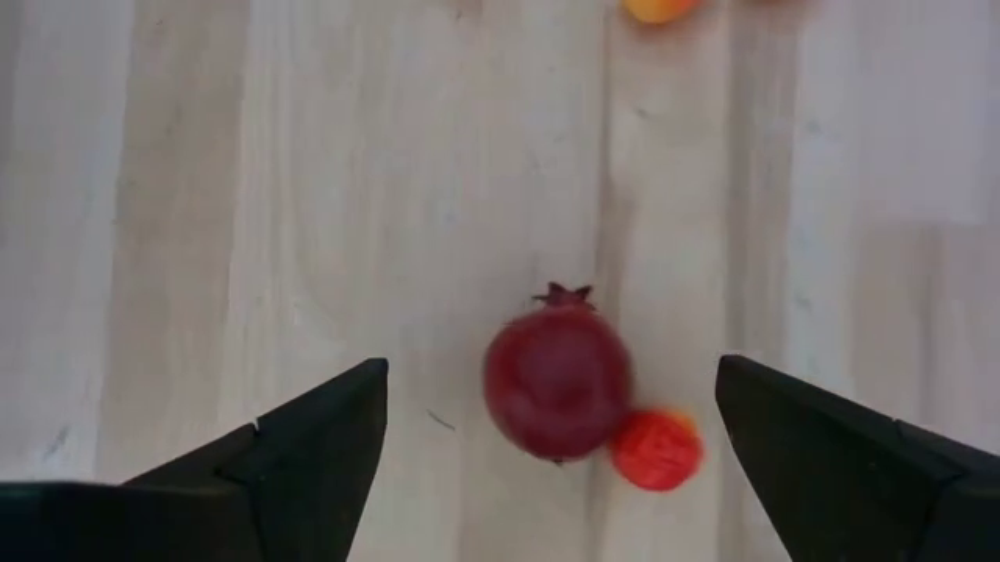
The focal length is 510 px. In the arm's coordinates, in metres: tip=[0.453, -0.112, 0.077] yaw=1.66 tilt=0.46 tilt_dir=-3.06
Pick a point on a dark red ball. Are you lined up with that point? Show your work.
Dark red ball: at (558, 383)
Spot straight below the gripper: (540, 366)
Gap right in the image ≈ 0.006 m
Gap up in the image ≈ -0.005 m
Image right, in the arm's axes = (cos(yaw), sin(yaw)) = (cos(1.66), sin(1.66)) = (-0.089, 0.996)
Image up, in the arm's axes = (-sin(yaw), cos(yaw)) = (-0.996, -0.089)
Move = gap right × image right + gap up × image up = 0.006 × (-0.089, 0.996) + (-0.005) × (-0.996, -0.089) = (0.004, 0.006) m
New position = tip + move = (0.453, -0.112) + (0.004, 0.006) = (0.457, -0.106) m
Length of the move = √(0.004² + 0.006²) = 0.007 m
Lined up (within 0.02 m)? 0.007 < 0.02, so yes
